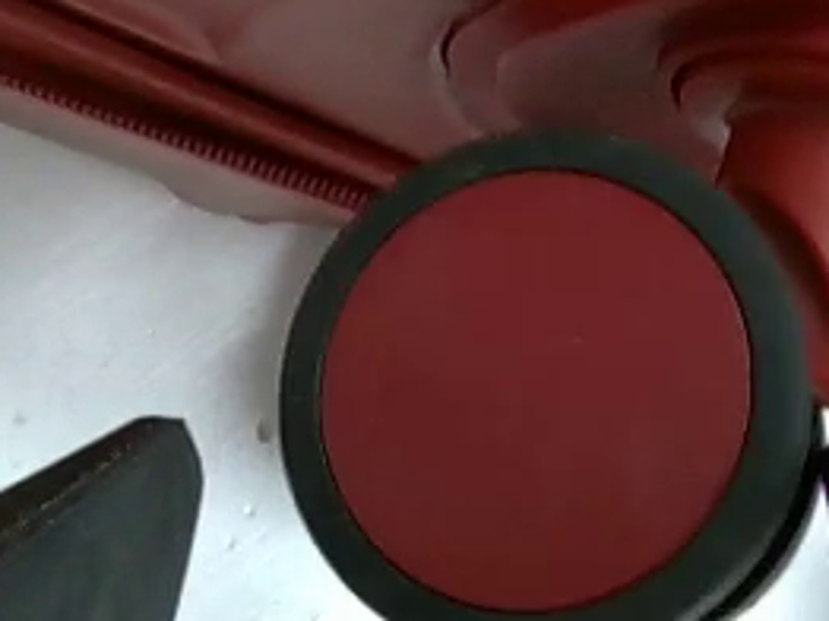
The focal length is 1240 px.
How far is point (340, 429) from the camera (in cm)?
13.7
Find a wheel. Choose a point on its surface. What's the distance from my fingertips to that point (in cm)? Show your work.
Where the fingertips would meet: pixel (507, 444), depth: about 14.9 cm
Wheel: pixel (533, 394), depth: about 13.3 cm
Ahead = object depth - fingertip depth = 13.3 - 14.9 = -1.6 cm
Right of the fingertips: about 0.3 cm
Down from the fingertips: about -0.7 cm
Straight-line distance = sqrt(ahead^2 + right^2 + down^2) = sqrt((-1.6)^2 + 0.3^2 + (-0.7)^2) = 1.8 cm
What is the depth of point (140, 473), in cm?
13.1
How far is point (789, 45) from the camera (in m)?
0.13
